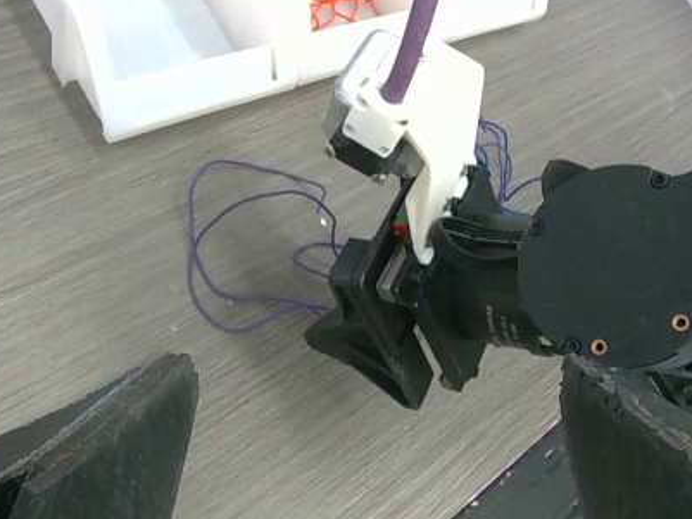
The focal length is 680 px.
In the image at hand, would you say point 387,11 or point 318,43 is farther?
point 387,11

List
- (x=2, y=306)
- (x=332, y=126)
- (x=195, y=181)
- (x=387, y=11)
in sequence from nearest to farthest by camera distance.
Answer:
(x=332, y=126)
(x=2, y=306)
(x=195, y=181)
(x=387, y=11)

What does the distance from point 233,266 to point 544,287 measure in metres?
0.231

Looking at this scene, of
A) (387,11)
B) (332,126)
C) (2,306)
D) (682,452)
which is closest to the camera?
(682,452)

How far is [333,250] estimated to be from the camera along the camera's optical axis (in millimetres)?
418

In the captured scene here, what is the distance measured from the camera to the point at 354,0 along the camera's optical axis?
0.495 m

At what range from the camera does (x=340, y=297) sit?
275 millimetres

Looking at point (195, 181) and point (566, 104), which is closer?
point (195, 181)

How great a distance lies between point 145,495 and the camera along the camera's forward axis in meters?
0.120

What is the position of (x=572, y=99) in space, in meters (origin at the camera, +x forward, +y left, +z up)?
(0.557, -0.188, 0.133)

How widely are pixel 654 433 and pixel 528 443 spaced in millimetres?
346

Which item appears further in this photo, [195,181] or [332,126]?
[195,181]

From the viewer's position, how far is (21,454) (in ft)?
0.297

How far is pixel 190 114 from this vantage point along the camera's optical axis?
384 mm

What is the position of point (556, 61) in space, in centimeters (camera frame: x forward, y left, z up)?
(56.7, -17.8, 16.8)

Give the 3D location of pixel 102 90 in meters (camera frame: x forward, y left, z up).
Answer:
(0.347, 0.120, 0.084)

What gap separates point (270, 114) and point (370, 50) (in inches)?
8.19

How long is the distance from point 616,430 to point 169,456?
84mm

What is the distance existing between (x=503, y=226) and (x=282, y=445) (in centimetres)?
17.8

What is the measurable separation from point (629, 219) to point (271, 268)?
0.246 m

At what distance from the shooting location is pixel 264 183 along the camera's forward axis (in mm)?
418

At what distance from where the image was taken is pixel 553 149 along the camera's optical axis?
20.70 inches

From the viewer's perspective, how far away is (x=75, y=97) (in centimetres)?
39.3
